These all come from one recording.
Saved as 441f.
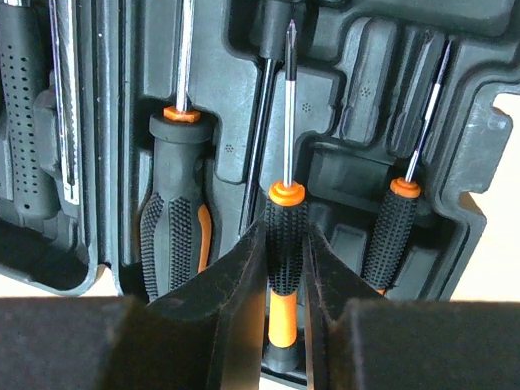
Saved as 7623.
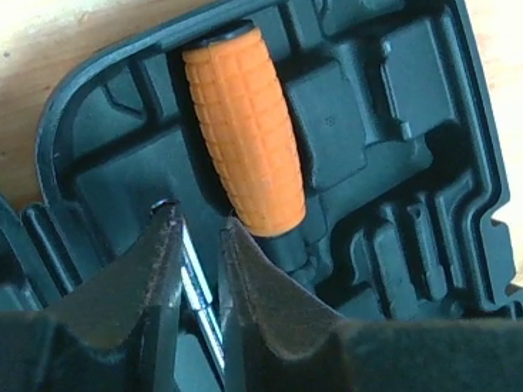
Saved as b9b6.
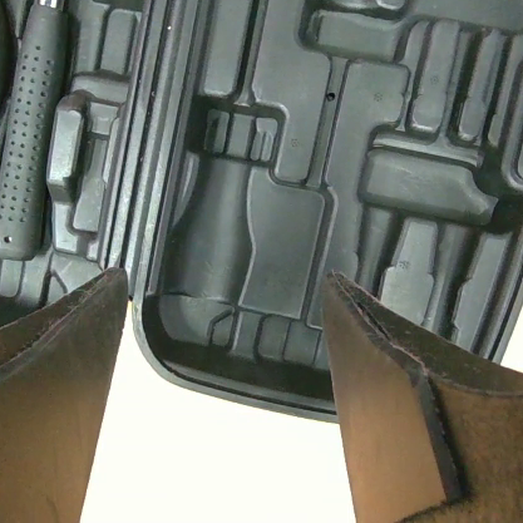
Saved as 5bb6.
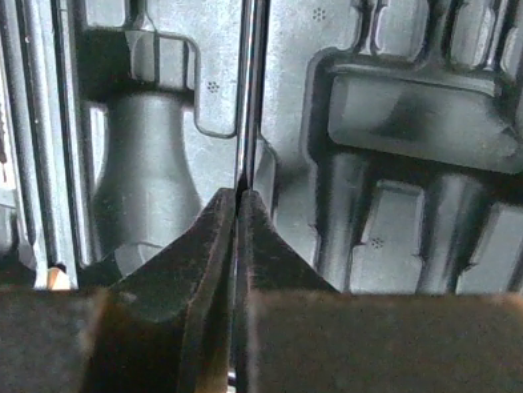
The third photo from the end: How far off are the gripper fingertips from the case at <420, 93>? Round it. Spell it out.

nine centimetres

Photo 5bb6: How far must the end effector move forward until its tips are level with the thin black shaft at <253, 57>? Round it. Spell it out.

two centimetres

